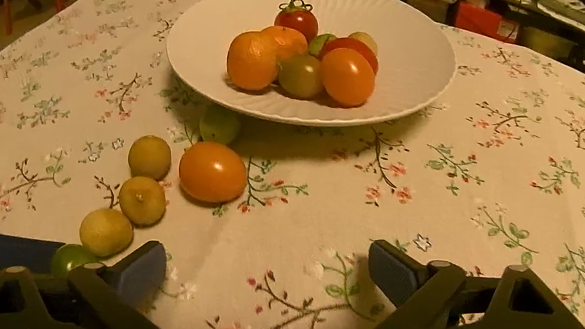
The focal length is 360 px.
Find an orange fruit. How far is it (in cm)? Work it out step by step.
Pixel: (251, 57)
Opposite edges: (226, 61), (277, 61)
Apparent size = 277 − 226 = 51 px
True size ≈ 3.1 cm
Depth = focal length × true size / apparent size = 360 × 3.1 / 51 = 21.9 cm
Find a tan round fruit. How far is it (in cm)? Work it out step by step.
Pixel: (142, 196)
Opposite edges: (142, 176), (142, 226)
Apparent size = 226 − 176 = 50 px
True size ≈ 2.6 cm
Depth = focal length × true size / apparent size = 360 × 2.6 / 50 = 18.7 cm
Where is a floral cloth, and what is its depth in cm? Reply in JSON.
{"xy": [530, 163], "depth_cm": 19.7}
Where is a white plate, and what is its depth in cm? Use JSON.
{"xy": [418, 65], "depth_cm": 23.6}
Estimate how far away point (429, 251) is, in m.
0.164
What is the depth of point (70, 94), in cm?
27.5
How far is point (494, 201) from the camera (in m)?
0.181
